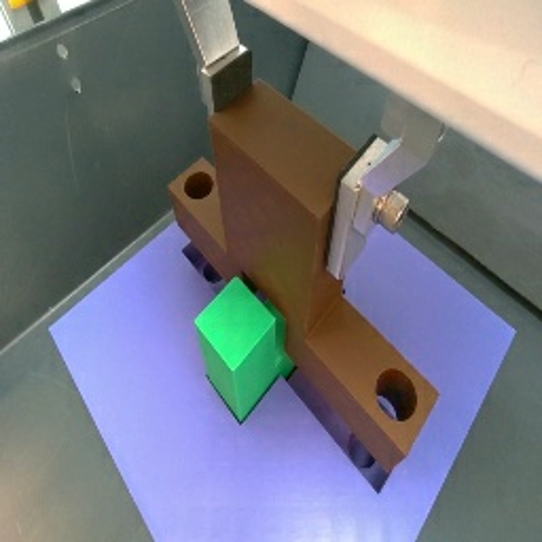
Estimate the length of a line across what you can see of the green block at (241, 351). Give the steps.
Physical span ≈ 5.7 cm
Edges: (204, 311), (270, 383)
Apparent span = sqrt((270 - 204)^2 + (383 - 311)^2) = 98 px
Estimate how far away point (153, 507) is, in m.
0.18
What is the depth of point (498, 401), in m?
0.26
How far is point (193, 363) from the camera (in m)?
0.21
